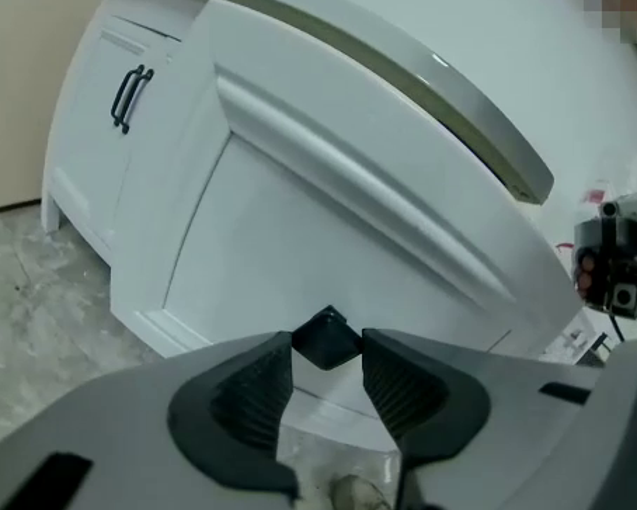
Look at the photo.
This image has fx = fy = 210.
[INFO] d(the spot at pixel (407, 48), the spot at pixel (477, 106)) (mm): 105
[INFO] depth diff the spot at pixel (479, 142) - the spot at pixel (407, 48) (mm): 34
[INFO] d(the spot at pixel (465, 115), the spot at pixel (479, 142)) (mm): 39
[INFO] the spot at pixel (477, 106) camera depth (mm): 170
